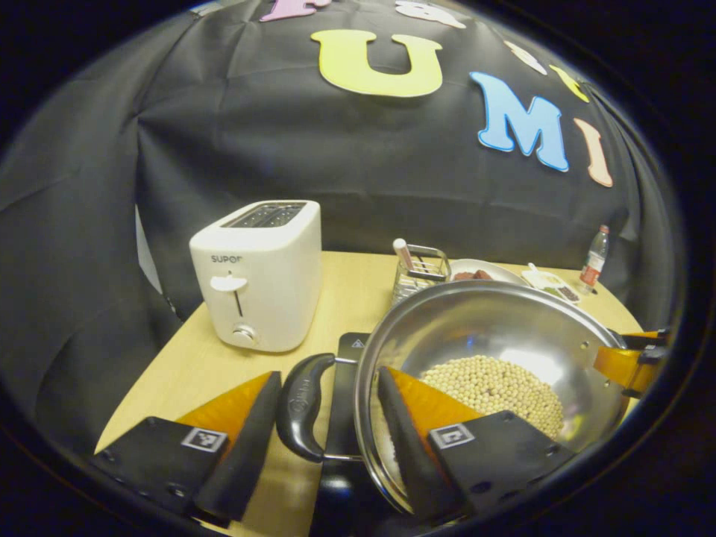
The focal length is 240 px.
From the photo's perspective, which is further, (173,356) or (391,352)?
(173,356)

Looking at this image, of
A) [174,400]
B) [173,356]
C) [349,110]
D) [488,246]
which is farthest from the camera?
[488,246]

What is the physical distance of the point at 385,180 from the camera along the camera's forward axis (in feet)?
1.71

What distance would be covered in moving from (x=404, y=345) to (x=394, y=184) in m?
0.44

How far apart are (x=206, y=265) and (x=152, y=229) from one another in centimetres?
56.1

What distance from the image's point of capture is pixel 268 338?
275 millimetres

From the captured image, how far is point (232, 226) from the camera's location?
25.8cm

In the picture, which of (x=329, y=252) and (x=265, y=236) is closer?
(x=265, y=236)

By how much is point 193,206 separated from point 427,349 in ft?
2.15

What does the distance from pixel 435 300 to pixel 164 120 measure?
30.96 inches

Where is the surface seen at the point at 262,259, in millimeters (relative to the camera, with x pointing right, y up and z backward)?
(-94, 10, -221)

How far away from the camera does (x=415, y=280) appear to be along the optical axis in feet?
1.17

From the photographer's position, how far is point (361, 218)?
1.860 feet

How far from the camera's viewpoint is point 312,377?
0.12 m

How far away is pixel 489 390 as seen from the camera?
187mm

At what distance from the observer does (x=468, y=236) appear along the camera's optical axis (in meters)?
0.59

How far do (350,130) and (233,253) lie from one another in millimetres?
436

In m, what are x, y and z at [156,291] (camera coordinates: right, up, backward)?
(-0.576, -0.076, -0.503)

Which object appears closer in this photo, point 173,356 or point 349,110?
point 173,356

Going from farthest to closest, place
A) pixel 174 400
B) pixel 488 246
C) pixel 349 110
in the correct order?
pixel 488 246 → pixel 349 110 → pixel 174 400

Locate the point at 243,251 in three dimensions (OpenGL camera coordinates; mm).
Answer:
(-112, 19, -214)

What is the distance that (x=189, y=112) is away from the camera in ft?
1.23

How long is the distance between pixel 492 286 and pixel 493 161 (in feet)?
1.52
